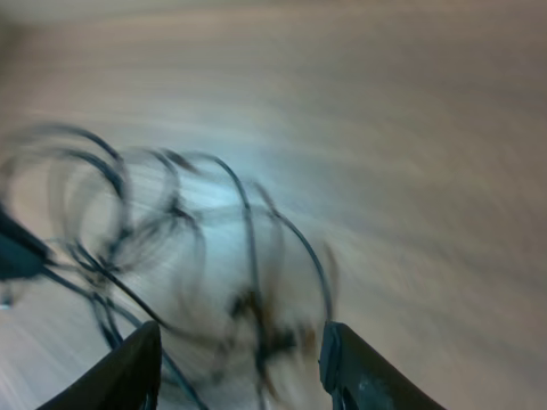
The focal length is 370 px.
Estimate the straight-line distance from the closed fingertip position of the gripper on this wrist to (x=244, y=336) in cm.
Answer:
21.0

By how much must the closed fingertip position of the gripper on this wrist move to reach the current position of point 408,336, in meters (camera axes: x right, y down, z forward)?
(0.094, 0.050, 0.150)

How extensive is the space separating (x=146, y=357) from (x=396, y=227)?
22.6cm

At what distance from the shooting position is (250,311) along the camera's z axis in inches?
11.68

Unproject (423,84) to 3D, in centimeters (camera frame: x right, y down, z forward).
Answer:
(11.8, -9.5, 30.0)

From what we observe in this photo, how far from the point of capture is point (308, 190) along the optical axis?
1.025 ft

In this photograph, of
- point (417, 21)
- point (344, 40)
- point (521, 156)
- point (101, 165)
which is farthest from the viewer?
point (101, 165)

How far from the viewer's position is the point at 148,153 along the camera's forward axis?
41.8cm

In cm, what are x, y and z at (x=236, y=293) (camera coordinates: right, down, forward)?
(-3.1, 7.4, 30.8)

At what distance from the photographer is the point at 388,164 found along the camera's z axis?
29.1cm

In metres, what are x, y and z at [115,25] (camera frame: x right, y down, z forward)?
(-0.247, -0.282, 0.559)

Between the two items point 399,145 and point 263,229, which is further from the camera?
point 263,229

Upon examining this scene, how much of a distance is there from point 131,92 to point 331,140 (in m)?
0.30

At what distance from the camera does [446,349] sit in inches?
9.20

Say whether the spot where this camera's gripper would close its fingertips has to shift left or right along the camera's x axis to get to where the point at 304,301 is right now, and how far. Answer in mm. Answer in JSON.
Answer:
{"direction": "right", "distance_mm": 30}

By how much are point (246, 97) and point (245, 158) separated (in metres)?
0.07

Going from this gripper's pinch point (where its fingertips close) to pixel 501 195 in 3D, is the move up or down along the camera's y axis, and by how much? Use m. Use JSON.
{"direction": "up", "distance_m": 0.041}

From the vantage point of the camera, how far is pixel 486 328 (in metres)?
0.23

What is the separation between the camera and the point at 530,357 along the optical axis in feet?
0.71

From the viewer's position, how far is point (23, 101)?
0.61 meters

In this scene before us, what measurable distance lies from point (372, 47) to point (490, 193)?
0.17 meters

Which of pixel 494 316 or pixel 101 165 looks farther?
pixel 101 165

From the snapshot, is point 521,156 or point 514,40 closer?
point 521,156

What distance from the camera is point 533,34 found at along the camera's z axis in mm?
277

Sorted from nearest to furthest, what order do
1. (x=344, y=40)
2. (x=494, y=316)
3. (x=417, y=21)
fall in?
(x=494, y=316)
(x=417, y=21)
(x=344, y=40)

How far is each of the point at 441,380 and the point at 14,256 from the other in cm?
27.1

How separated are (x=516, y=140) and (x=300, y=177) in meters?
0.15
